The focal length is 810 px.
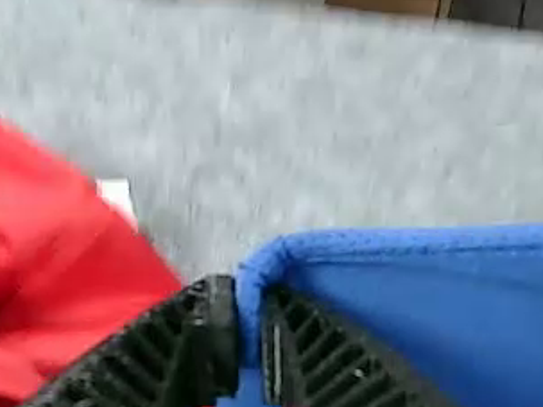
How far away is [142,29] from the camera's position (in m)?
0.381

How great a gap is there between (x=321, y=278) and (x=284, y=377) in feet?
0.092

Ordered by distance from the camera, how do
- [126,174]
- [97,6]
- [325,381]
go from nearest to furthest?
[325,381] → [126,174] → [97,6]

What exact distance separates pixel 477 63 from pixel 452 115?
0.107ft

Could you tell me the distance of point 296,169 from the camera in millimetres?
325

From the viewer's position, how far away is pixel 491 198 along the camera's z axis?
1.015 ft

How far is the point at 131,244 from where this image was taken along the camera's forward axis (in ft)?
0.965

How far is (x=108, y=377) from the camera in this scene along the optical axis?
10.3 cm

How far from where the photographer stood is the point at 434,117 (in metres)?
0.334

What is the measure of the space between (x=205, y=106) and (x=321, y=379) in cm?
25.4

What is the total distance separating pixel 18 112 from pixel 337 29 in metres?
0.148

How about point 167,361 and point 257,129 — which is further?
point 257,129

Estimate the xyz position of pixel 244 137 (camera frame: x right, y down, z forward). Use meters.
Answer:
(-0.011, -0.028, 0.337)

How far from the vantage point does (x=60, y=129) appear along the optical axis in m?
0.352

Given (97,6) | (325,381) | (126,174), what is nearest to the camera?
(325,381)

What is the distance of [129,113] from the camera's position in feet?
1.151

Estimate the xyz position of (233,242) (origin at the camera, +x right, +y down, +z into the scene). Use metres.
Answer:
(-0.014, 0.015, 0.312)

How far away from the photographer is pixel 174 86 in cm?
35.7

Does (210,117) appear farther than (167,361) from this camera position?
Yes

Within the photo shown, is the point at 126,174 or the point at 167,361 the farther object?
the point at 126,174

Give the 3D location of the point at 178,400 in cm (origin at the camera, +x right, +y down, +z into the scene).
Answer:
(-1.2, 2.5, 10.6)

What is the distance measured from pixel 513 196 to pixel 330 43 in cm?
11.0

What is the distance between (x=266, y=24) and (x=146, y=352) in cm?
28.5
